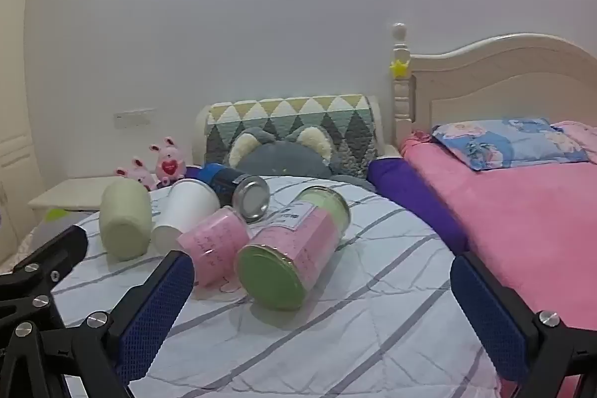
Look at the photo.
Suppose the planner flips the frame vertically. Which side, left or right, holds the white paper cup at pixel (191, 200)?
left

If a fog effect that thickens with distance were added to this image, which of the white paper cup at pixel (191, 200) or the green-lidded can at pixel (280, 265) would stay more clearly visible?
the green-lidded can

